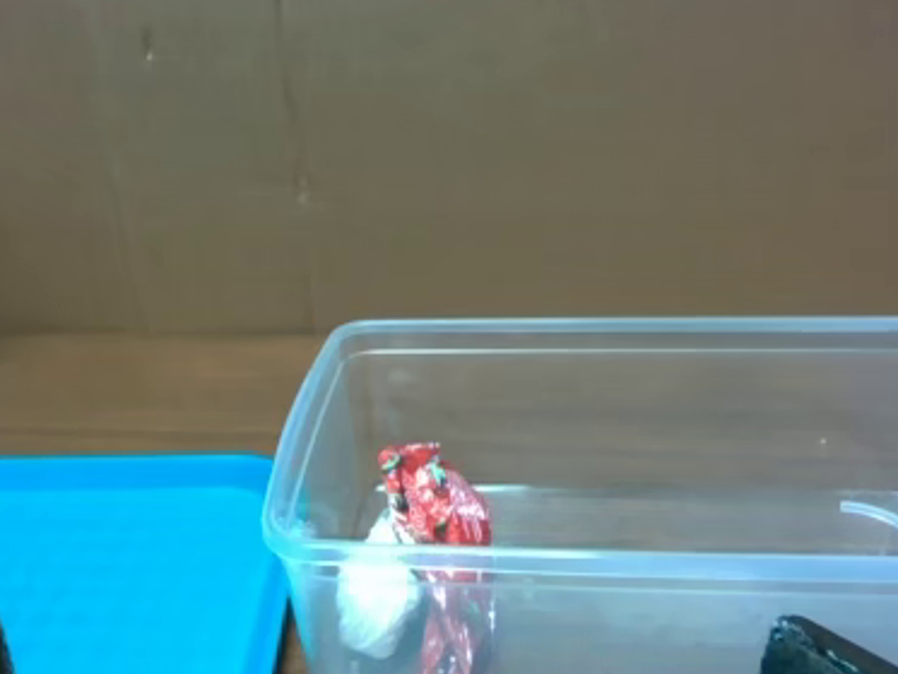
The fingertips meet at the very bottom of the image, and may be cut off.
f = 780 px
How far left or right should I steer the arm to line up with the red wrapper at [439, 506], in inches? Around 1.0 inches right.
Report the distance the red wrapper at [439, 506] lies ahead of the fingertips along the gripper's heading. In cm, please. That'd be 23.4 centimetres.
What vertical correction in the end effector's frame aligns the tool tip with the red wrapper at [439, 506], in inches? It's 5.5 inches down in the gripper's frame.
